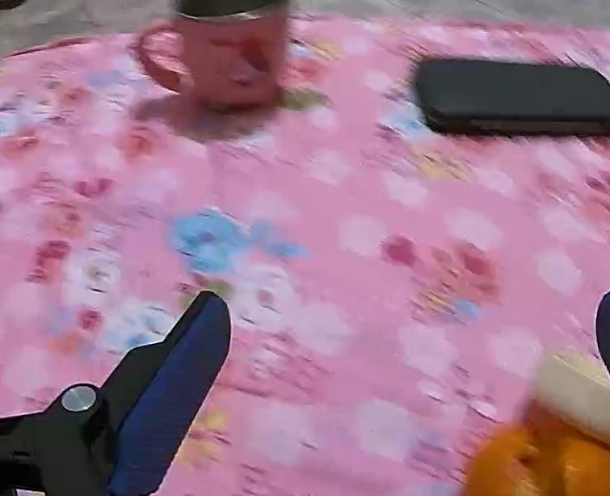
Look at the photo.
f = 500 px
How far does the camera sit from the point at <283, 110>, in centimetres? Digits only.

31.6

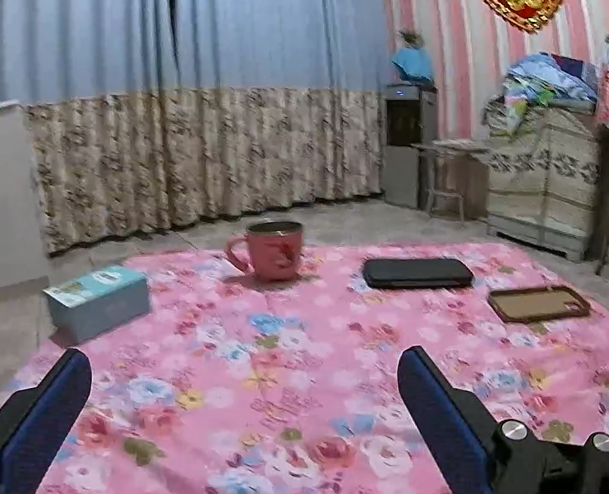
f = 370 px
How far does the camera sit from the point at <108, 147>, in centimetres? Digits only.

201.6

